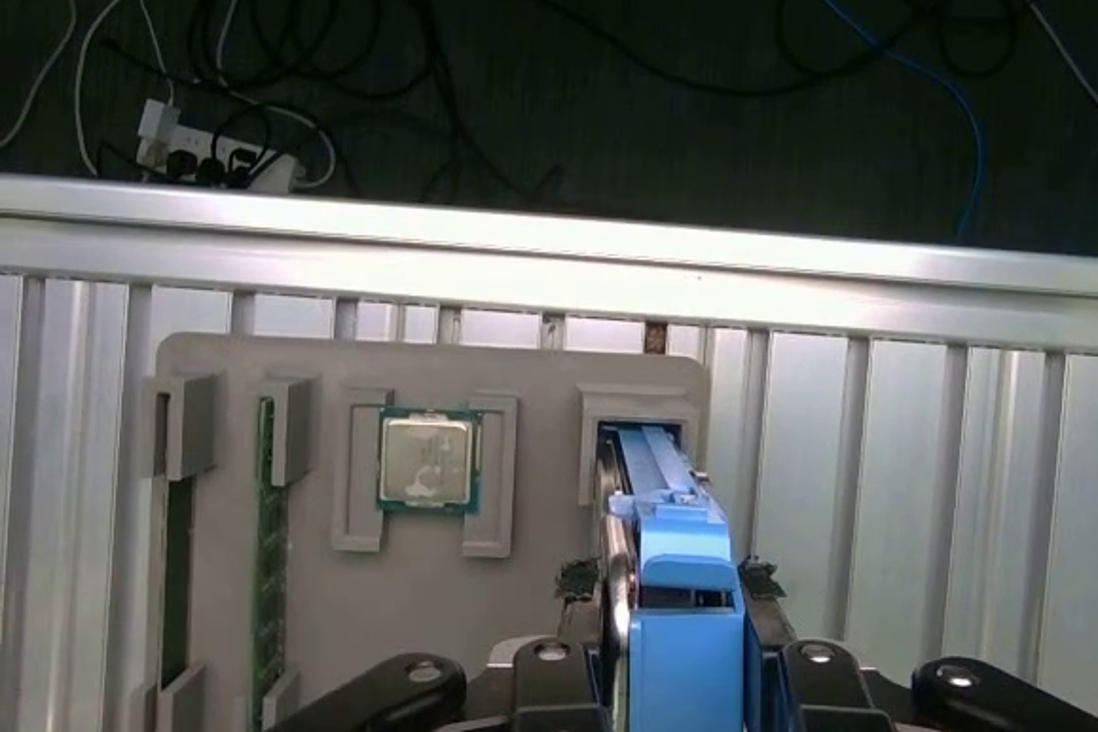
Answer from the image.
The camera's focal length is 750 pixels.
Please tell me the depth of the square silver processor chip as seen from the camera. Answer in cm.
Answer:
~26.9 centimeters
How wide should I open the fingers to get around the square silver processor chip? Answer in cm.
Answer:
~3.4 centimeters
